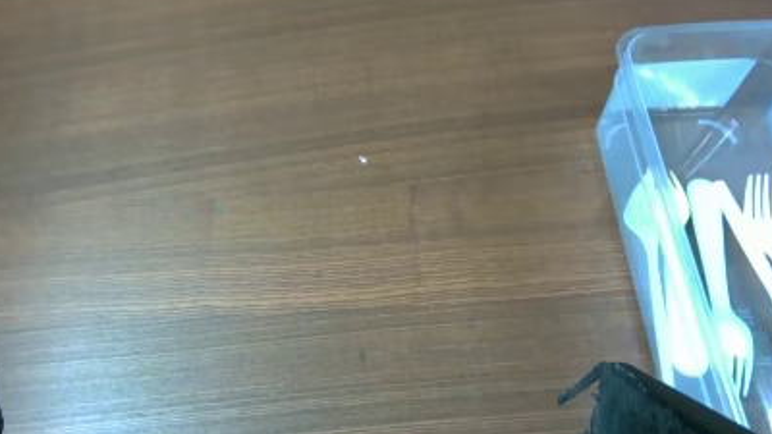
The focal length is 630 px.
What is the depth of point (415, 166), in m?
0.52
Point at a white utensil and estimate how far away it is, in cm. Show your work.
Location: (732, 332)
Edge pixels: (695, 180), (746, 391)
Apparent span = sqrt((746 - 695)^2 + (391 - 180)^2) = 217 px
Actual span: about 15.5 cm
Distance from the camera = focal length * actual span / apparent span = 630 * 15.5 / 217 = 45.0 cm
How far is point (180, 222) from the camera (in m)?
0.52
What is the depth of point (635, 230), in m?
0.46
